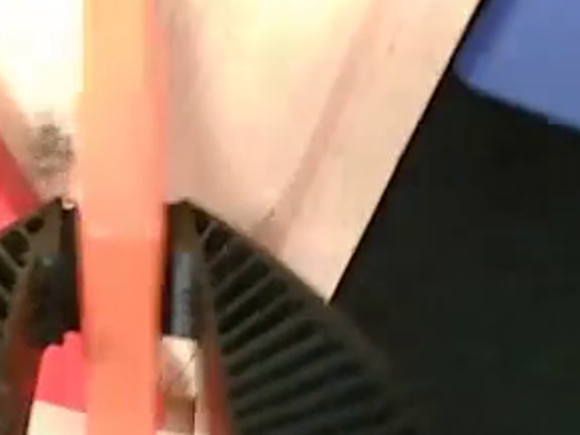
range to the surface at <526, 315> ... 0.158 m
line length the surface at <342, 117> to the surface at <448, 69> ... 0.016 m
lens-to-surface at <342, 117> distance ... 0.129 m
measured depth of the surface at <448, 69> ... 0.131 m
